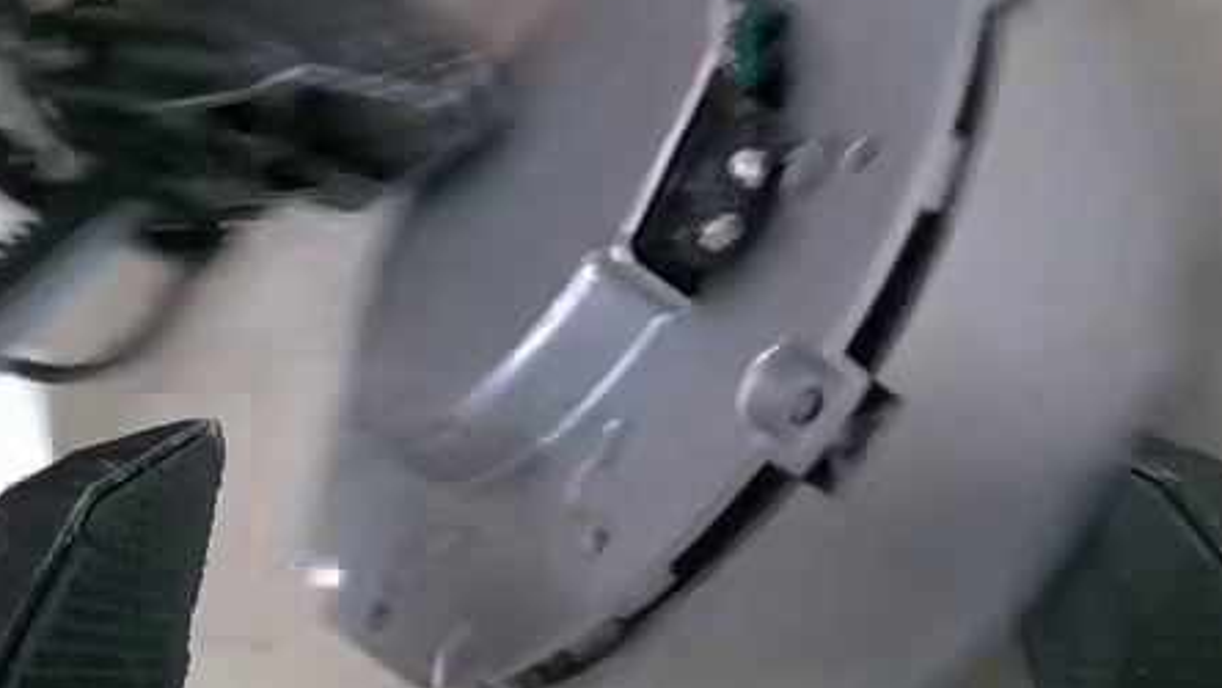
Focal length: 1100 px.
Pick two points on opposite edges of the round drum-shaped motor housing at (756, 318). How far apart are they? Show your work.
True size ≈ 6.6 cm
Edge pixels: (502, 141), (1071, 538)
Size in pixels = √((1071 - 502)² + (538 - 141)²) = 694 px
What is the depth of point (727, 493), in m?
0.078
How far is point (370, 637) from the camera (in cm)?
10.0
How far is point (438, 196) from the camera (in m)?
0.124
